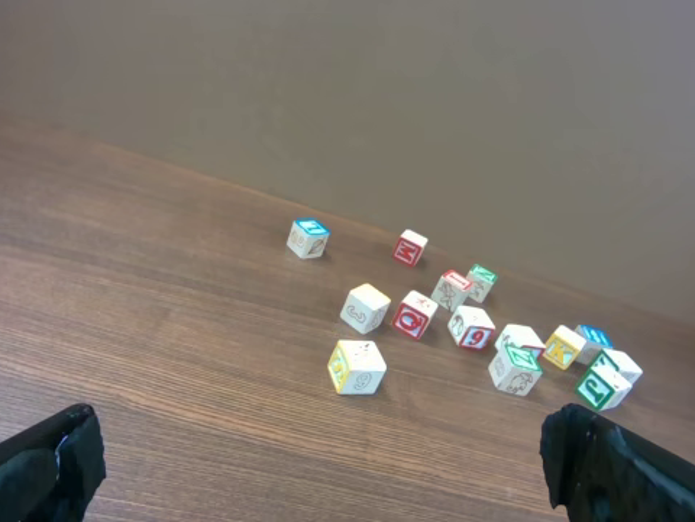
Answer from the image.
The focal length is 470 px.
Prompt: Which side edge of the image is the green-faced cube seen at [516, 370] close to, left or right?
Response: Right.

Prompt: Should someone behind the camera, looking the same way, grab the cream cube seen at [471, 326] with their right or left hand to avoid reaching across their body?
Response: Right.

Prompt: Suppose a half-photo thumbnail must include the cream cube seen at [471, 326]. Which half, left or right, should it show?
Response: Right.

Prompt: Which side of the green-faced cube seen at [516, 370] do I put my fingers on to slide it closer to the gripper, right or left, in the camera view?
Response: Right.

